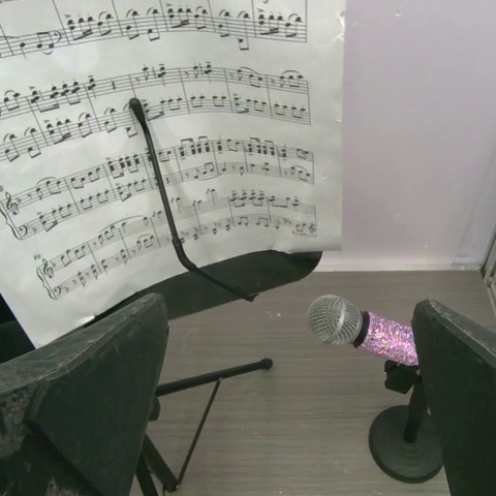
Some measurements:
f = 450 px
**Scanning upward from the bottom edge of the image, which of the purple-glitter microphone or the page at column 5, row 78 do you hit last?**
The page.

**If the image were flipped so that up becomes down, which side of the purple-glitter microphone would the page be on, left or right?**
Left.

**Would it be wrong to say the purple-glitter microphone is in the left half of the picture?**
Yes.

**With pixel rows counted downward from the top edge, which has the smaller row number, the purple-glitter microphone or the page?**
The page.

**Would the centre of the photo get closer to the page if the page were nudged slightly rightward?**
Yes.

